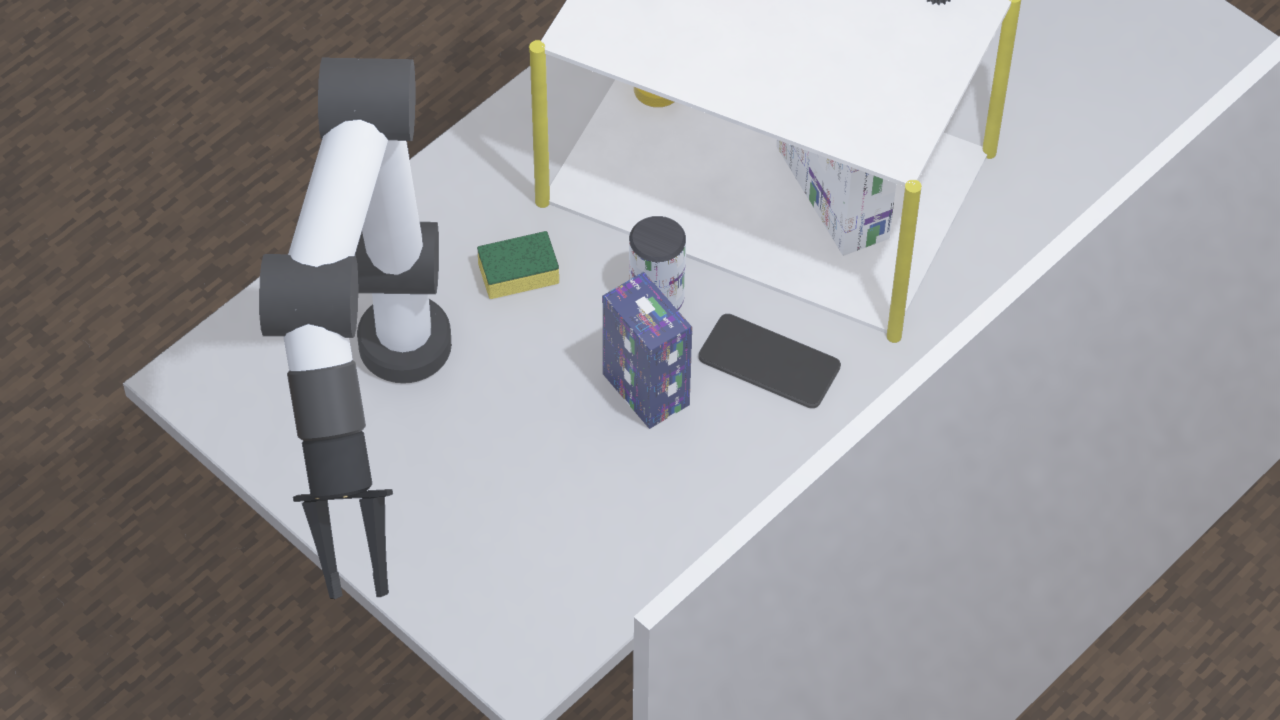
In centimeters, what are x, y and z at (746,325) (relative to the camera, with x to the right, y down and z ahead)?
(12.5, -4.0, 368.9)

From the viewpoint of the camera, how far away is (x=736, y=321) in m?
3.693

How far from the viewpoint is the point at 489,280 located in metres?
3.690

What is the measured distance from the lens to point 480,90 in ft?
15.545

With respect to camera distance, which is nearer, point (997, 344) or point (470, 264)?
point (997, 344)

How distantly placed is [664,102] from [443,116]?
0.904 meters

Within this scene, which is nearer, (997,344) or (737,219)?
(997,344)

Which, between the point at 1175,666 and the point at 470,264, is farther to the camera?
the point at 1175,666

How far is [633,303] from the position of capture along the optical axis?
3520mm

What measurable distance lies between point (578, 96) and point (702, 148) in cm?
17.5

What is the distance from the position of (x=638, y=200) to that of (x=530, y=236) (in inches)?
5.95

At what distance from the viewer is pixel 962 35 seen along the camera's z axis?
11.717 feet

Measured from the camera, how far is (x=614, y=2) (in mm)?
3596

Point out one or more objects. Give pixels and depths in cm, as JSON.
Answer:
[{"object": "box", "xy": [646, 349], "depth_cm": 349.3}, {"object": "phone", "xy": [769, 360], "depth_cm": 366.2}]

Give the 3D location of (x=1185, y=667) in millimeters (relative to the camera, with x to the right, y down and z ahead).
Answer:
(727, 410, 4192)

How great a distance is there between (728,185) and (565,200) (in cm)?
19.8

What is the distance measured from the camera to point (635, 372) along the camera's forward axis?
3560 millimetres

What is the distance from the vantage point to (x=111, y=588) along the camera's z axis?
13.943ft
